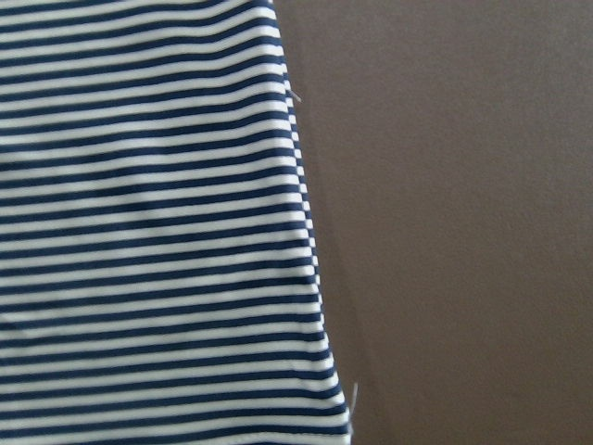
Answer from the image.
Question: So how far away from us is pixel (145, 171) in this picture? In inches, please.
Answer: ~6.3 inches.

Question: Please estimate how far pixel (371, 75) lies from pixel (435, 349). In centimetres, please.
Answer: ~10.4 centimetres.

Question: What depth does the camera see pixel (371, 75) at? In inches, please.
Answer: ~6.3 inches.

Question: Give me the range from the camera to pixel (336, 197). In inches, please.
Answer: ~6.2 inches.

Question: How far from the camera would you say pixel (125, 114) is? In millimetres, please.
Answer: ~161 millimetres.

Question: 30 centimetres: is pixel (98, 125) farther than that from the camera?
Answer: No.

